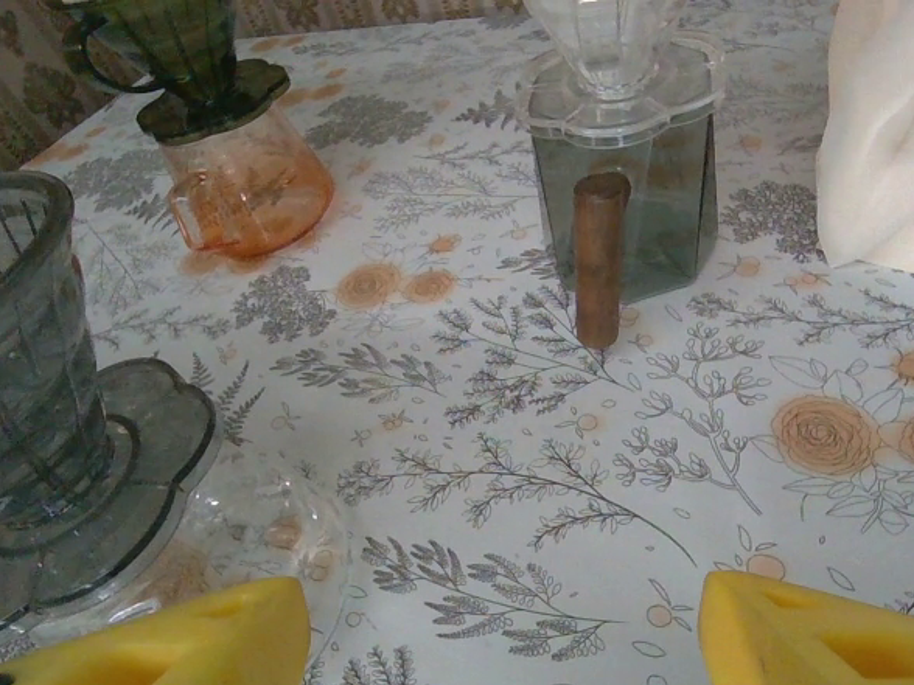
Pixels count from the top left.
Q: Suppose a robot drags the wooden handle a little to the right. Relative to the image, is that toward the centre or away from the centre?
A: away from the centre
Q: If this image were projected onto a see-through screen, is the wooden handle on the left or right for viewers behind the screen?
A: left
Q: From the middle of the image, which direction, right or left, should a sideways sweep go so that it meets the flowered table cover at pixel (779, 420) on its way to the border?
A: right
